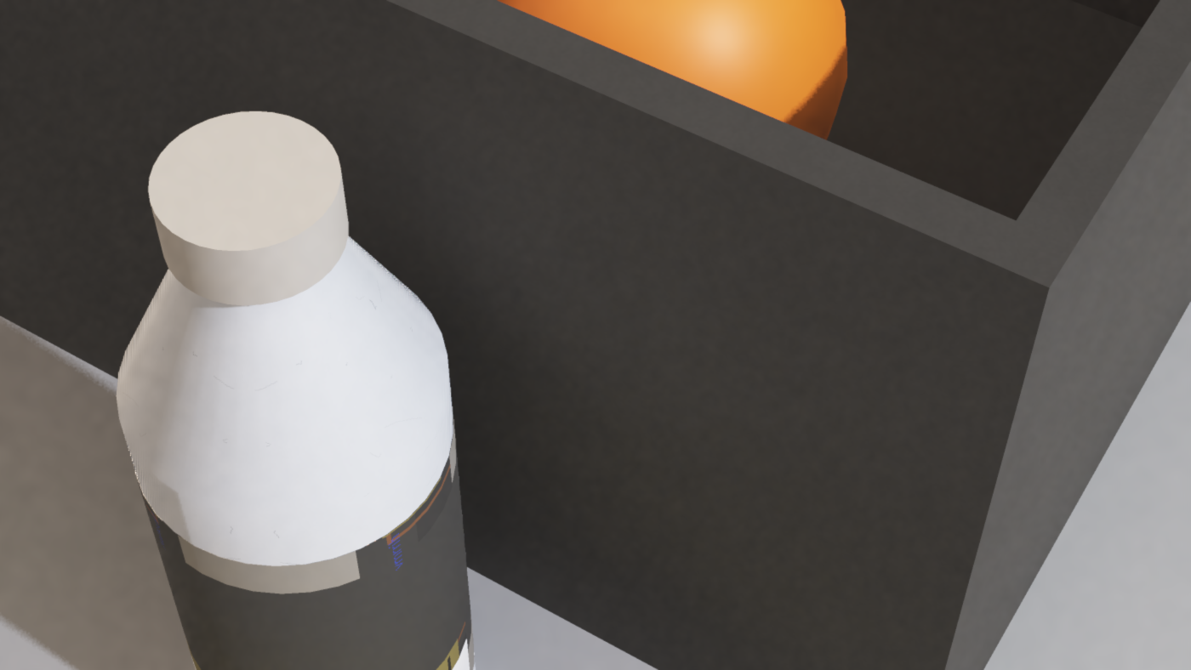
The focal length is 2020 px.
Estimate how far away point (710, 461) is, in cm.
37.8
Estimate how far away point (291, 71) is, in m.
0.365
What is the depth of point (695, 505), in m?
0.392
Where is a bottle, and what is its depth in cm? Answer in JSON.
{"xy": [292, 419], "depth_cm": 33.0}
